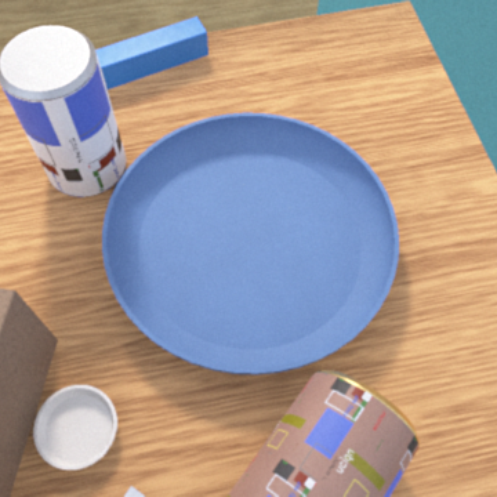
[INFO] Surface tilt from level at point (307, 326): 1 deg
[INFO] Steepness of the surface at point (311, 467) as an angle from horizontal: 13 deg
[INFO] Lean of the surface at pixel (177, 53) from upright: 0 deg
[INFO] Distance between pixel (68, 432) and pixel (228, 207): 20.3 centimetres
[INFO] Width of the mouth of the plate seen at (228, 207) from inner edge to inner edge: 21.2 centimetres
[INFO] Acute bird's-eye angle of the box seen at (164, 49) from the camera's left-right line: 26 deg
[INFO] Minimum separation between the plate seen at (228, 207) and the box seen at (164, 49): 8.8 centimetres
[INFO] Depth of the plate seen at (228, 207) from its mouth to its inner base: 2.3 centimetres
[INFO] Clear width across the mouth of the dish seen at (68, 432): 5.0 centimetres
